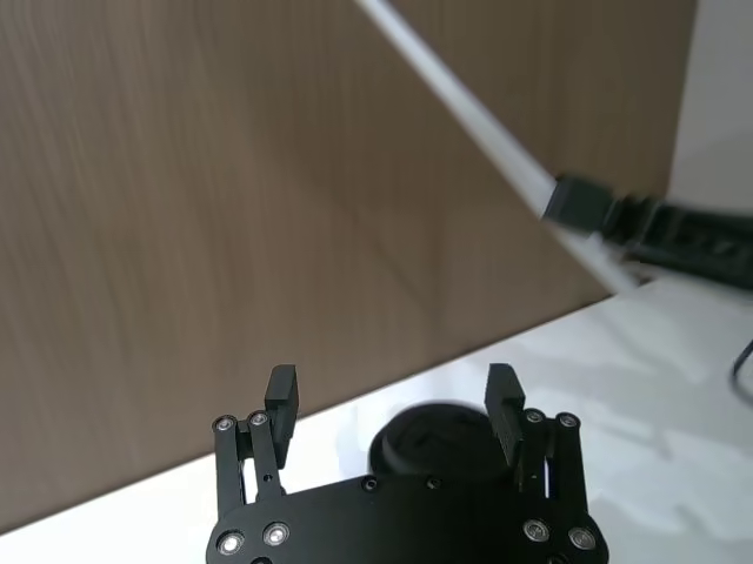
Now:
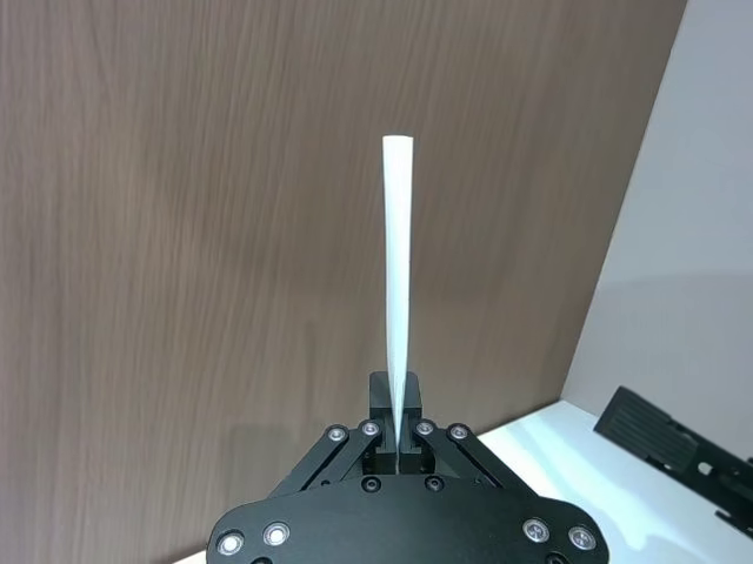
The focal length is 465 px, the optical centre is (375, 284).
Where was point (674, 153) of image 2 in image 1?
out of view
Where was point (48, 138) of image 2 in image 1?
[205, 66]
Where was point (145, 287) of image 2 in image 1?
[286, 159]
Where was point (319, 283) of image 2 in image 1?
[411, 136]
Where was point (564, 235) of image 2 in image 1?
[662, 41]
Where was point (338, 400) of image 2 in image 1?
[452, 235]
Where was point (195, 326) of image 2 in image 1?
[326, 183]
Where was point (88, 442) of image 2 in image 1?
[279, 274]
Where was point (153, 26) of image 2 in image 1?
out of view
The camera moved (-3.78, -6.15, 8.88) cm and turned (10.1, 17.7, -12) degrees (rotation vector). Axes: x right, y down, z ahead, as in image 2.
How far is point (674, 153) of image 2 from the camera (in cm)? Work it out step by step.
In image 1: out of view, so can't triangulate
Depth ≈ 57.7 cm
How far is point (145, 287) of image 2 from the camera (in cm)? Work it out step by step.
In image 1: (286, 159)
Lens distortion: small
Corrected for the turn = (286, 159) rotated by (-10.1, -17.7, 12) degrees = (152, 203)
Parallax in y = 203 − 287 = -84 px
Pixels from centre = 203 − 284 = -81 px
Depth = (focal length × move down − pixels from centre × move ahead) ÷ parallax = (465 × (-6.15) − (-81) × 8.88) ÷ (-84) = (-2859.75 − (-719.28)) ÷ (-84) = -2140.47 ÷ (-84) = 25.5 cm
